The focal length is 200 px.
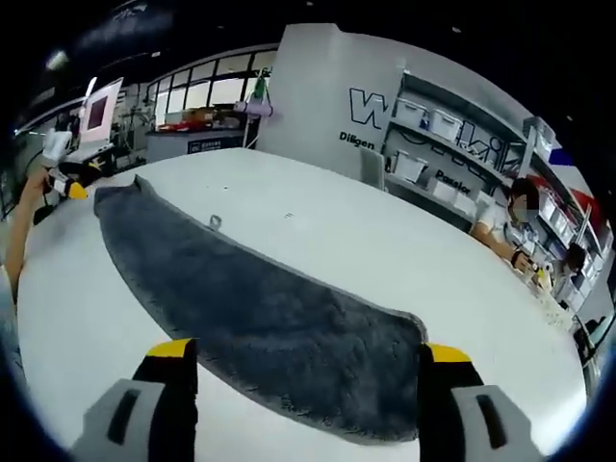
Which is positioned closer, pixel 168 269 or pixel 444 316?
pixel 168 269

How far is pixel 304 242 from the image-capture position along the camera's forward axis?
1.164ft

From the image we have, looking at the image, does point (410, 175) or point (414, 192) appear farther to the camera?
point (414, 192)

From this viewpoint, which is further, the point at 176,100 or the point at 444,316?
the point at 176,100

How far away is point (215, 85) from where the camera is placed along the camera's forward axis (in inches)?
102.87

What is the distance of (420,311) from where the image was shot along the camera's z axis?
0.266 meters

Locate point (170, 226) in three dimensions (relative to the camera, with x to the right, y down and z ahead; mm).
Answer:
(-227, -33, 275)

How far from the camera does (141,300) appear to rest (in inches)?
6.54

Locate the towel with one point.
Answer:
(250, 297)

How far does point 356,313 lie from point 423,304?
145 millimetres

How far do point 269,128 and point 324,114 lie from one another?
2.502 feet

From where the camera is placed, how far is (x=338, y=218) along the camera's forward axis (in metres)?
0.470

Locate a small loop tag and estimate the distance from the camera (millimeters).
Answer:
(214, 222), 343 millimeters

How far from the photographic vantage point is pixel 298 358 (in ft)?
0.525

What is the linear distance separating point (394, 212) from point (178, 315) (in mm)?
644

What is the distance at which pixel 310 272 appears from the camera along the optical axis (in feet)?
0.956

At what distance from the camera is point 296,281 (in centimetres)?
24.6

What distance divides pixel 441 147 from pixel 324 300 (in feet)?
8.233

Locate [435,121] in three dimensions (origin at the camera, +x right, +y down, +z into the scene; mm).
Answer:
(1105, -1089, 1246)
